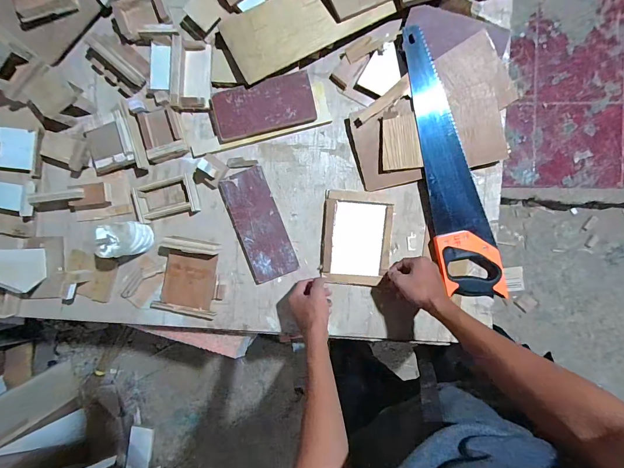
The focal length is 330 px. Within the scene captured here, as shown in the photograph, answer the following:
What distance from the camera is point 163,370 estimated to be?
148.3cm

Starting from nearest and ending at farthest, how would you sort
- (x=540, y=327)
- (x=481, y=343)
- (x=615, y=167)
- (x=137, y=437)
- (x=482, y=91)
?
(x=481, y=343) → (x=482, y=91) → (x=615, y=167) → (x=540, y=327) → (x=137, y=437)

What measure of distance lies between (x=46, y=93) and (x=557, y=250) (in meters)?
1.665

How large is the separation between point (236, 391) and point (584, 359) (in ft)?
4.637

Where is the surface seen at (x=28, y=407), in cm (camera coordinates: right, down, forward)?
(-115.7, 71.0, 135.9)

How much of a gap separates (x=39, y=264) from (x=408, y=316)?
0.764 meters

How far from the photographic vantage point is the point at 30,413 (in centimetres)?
134.9

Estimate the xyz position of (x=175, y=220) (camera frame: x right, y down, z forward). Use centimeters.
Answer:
(-28.4, -2.7, 69.0)

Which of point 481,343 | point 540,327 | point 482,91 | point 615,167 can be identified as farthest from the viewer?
point 540,327

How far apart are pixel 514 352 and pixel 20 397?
5.906 feet

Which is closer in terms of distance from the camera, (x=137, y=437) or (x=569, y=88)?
(x=569, y=88)

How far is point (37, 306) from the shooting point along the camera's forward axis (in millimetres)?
721

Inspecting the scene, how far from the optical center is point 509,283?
1316mm

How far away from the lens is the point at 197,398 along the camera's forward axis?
146.9 cm

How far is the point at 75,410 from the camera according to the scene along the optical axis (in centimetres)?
148.9

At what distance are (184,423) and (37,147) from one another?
4.307 feet

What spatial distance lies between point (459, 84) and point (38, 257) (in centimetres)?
90.0

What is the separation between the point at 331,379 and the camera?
1.642 ft

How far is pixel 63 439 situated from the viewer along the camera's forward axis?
1.488 meters

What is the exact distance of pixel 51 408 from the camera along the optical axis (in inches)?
55.39

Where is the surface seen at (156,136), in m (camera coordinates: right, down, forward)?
(-0.310, -0.195, 0.664)

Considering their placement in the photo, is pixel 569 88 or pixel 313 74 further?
pixel 569 88

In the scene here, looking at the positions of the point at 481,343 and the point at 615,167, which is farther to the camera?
the point at 615,167
